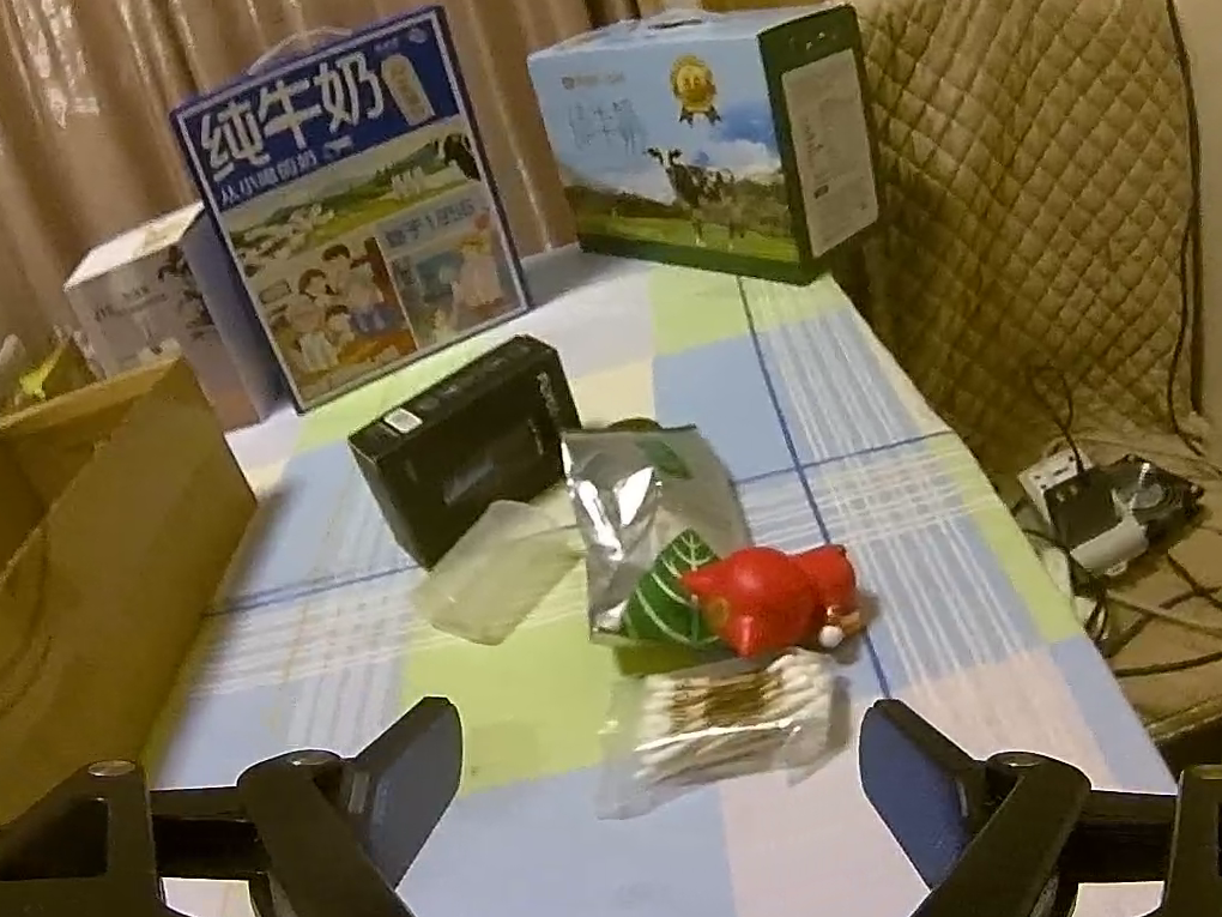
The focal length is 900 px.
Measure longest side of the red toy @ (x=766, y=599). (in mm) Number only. 68
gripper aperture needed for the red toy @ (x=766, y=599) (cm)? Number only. 4.3
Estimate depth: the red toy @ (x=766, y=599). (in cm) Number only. 35.8
